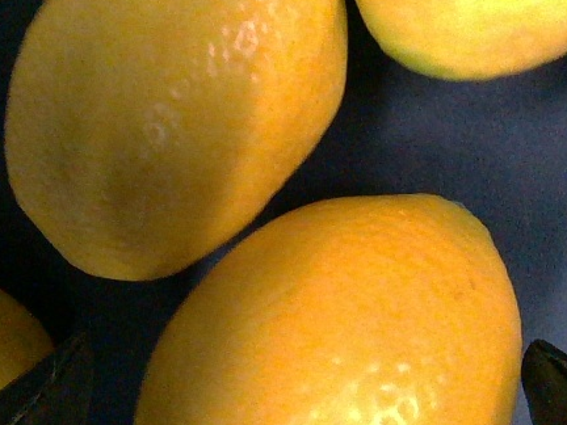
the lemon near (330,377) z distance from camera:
0.07 metres.
